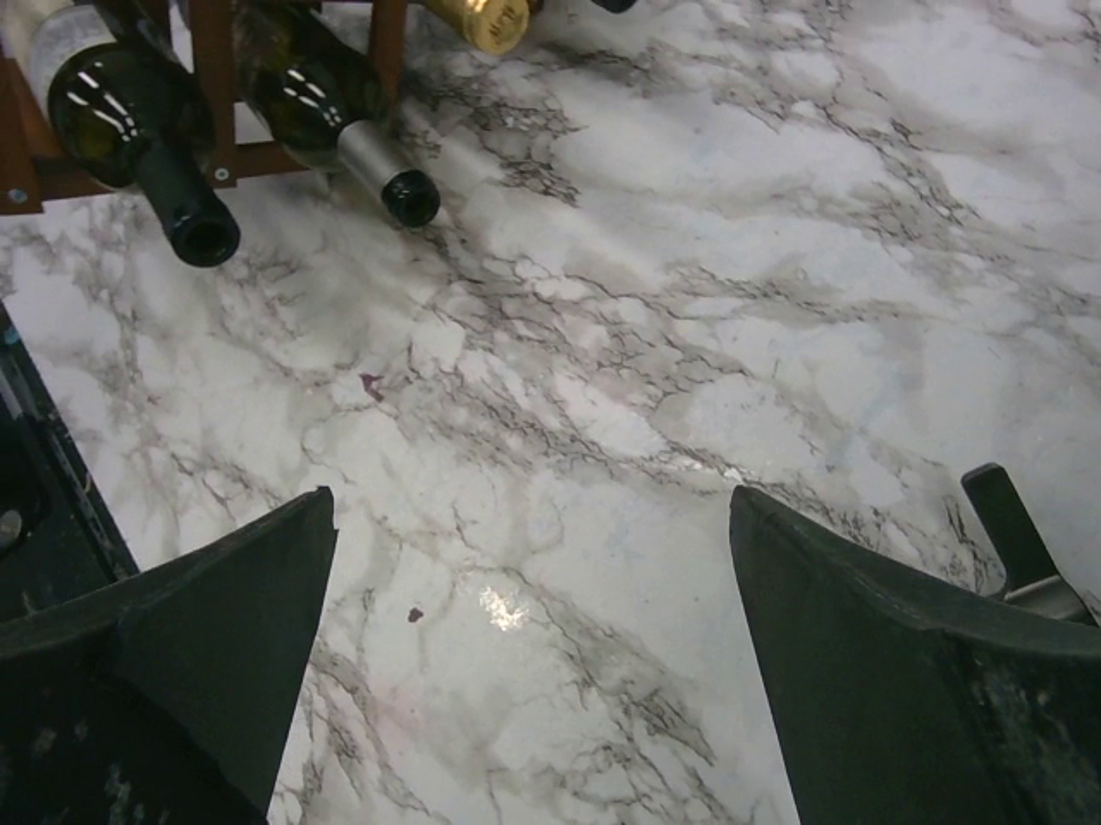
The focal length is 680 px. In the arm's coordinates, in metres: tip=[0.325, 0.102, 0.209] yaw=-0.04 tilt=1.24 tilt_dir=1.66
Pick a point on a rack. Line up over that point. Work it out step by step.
Rack: at (36, 171)
Where the gripper would land: (692, 589)
Error right in the picture: about -0.306 m
Error up in the picture: about 0.219 m
Picture right, in the arm's axes = (cos(yaw), sin(yaw)) = (cos(-0.04), sin(-0.04)) = (0.999, -0.040)
Picture up, in the arm's axes = (-sin(yaw), cos(yaw)) = (0.040, 0.999)
Move = error right * picture right + error up * picture up = -0.306 * (0.999, -0.040) + 0.219 * (0.040, 0.999) = (-0.297, 0.231) m
Goal = tip + move = (0.325, 0.102) + (-0.297, 0.231) = (0.028, 0.333) m
Distance to move = sqrt((-0.297)^2 + 0.231^2) = 0.376 m
Lined up before the move (within 0.02 m)? 0.376 >= 0.02, so no
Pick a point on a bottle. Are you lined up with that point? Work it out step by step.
Bottle: at (121, 102)
Where the gripper would land: (692, 589)
Error right in the picture: about -0.220 m
Error up in the picture: about 0.218 m
Picture right, in the arm's axes = (cos(yaw), sin(yaw)) = (cos(-0.04), sin(-0.04)) = (0.999, -0.040)
Picture up, in the arm's axes = (-sin(yaw), cos(yaw)) = (0.040, 0.999)
Move = error right * picture right + error up * picture up = -0.220 * (0.999, -0.040) + 0.218 * (0.040, 0.999) = (-0.211, 0.227) m
Goal = tip + move = (0.325, 0.102) + (-0.211, 0.227) = (0.114, 0.329) m
Distance to move = sqrt((-0.211)^2 + 0.227^2) = 0.310 m
Lined up (within 0.02 m)? 0.310 >= 0.02, so no
